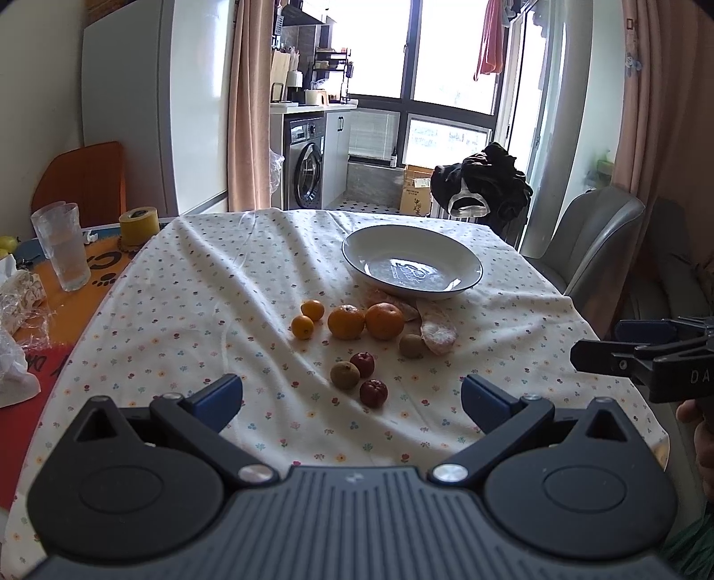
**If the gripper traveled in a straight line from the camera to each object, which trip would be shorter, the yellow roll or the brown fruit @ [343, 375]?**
the brown fruit

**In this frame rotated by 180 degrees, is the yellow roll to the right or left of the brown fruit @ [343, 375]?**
right

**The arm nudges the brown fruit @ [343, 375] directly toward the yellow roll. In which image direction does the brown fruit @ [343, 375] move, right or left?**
left

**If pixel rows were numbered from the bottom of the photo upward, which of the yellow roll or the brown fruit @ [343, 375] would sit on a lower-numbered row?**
the brown fruit

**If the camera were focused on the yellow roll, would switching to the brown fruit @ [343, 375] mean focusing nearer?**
yes

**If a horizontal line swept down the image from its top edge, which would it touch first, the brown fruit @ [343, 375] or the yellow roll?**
the yellow roll

